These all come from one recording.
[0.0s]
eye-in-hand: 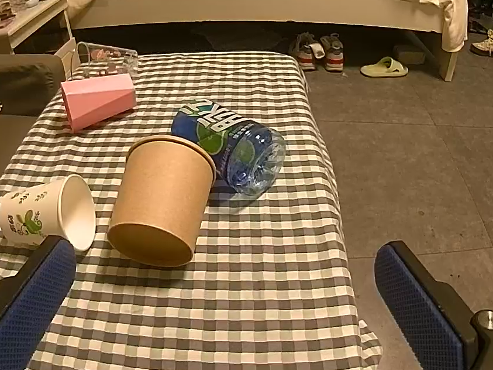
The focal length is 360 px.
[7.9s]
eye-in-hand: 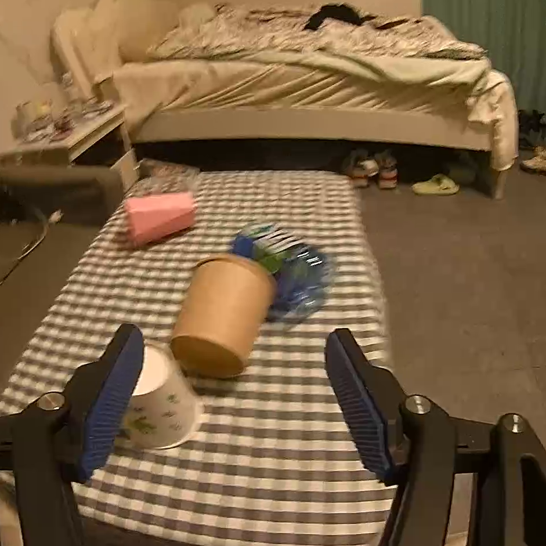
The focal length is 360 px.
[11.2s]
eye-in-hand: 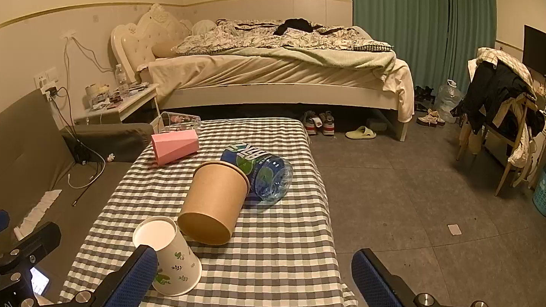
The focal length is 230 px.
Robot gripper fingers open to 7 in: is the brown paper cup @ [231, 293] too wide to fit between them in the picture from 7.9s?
nope

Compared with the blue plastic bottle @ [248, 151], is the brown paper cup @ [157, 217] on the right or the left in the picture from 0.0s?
left

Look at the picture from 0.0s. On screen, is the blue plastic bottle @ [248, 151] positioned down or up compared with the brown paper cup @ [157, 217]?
up

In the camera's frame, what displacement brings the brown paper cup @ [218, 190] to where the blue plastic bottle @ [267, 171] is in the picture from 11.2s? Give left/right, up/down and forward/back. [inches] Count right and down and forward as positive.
(2.5, -1.0, 2.1)

